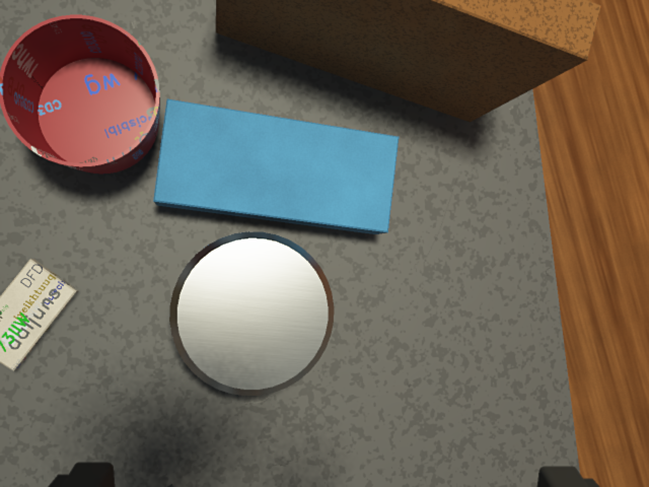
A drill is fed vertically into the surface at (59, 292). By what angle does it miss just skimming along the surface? 90°
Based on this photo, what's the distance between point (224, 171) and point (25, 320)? 13 cm
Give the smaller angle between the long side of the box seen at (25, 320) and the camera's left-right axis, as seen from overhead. 54°
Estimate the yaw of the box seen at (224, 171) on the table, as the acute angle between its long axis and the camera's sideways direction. 7°
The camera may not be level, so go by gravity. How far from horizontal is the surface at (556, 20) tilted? 0°
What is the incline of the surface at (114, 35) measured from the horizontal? 86°
